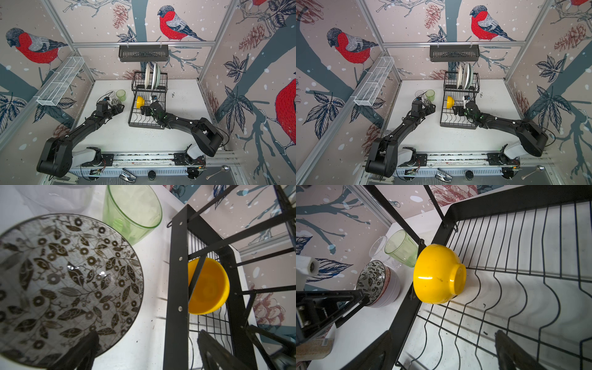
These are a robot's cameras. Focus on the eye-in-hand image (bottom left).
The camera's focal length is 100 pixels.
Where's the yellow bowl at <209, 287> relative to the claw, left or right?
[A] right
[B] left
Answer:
[A] right
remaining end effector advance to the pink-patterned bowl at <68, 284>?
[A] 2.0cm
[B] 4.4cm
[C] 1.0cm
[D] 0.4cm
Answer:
[B] 4.4cm
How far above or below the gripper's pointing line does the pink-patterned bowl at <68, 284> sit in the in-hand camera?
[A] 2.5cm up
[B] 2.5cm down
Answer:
[A] 2.5cm up
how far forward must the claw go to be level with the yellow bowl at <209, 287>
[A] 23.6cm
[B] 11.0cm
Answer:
[B] 11.0cm
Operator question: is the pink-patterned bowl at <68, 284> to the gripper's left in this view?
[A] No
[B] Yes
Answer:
[B] Yes
